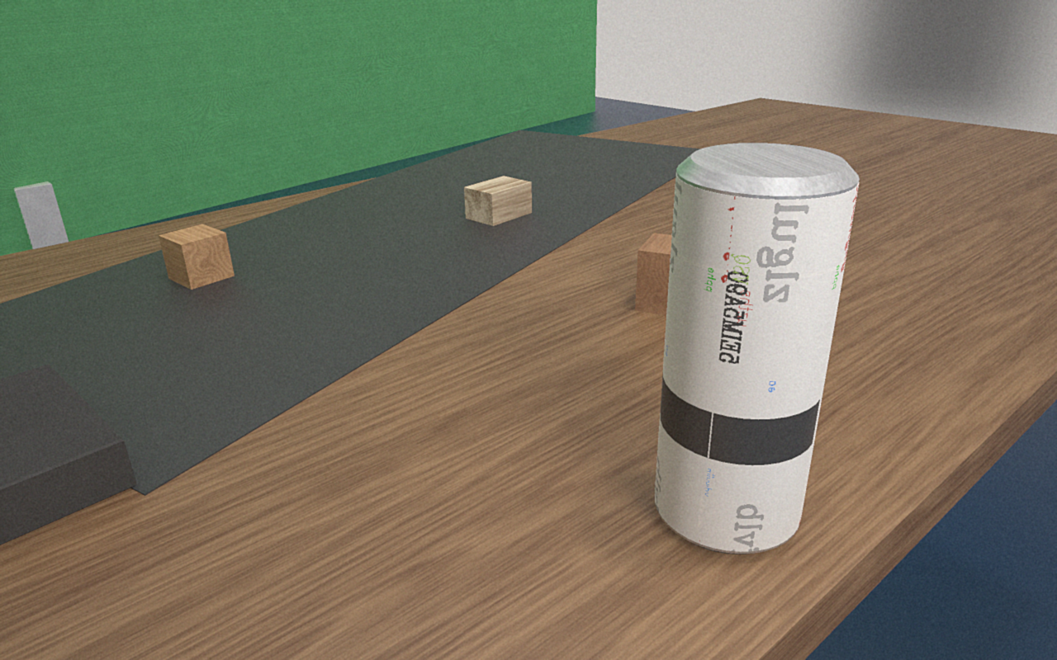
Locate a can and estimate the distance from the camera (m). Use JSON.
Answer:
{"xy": [748, 338], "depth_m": 0.227}

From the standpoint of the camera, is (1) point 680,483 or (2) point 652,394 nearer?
(1) point 680,483

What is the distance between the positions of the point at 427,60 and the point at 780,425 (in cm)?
446.4

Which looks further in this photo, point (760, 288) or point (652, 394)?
point (652, 394)

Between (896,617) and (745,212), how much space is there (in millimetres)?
1324

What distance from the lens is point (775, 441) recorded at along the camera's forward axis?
24.3 centimetres

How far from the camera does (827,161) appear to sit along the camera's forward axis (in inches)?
8.87

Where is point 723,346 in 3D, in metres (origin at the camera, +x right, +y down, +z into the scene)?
(0.059, 0.005, 0.231)

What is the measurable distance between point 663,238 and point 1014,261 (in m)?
0.256

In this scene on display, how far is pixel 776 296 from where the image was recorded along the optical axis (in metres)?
0.220

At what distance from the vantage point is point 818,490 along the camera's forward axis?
11.76 inches

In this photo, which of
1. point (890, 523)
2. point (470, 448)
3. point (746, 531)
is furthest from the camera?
point (470, 448)

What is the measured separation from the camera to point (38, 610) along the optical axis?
25.0 cm

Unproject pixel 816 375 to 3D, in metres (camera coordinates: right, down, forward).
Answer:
(0.090, 0.014, 0.239)

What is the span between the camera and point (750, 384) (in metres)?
0.233

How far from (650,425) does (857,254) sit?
278 millimetres

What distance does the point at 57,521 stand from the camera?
0.290 meters

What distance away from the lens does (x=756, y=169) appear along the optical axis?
0.218 m
